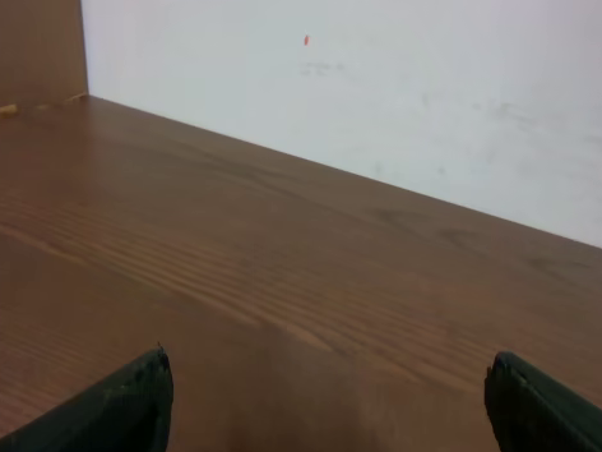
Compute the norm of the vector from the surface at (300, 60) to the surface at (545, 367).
0.474 meters

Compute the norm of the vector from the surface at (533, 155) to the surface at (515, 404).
0.545 meters

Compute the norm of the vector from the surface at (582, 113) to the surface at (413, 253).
0.284 meters

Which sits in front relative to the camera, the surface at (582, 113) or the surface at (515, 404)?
the surface at (515, 404)

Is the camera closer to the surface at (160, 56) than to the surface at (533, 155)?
no

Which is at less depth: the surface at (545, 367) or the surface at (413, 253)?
the surface at (545, 367)

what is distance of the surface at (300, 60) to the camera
0.578 meters

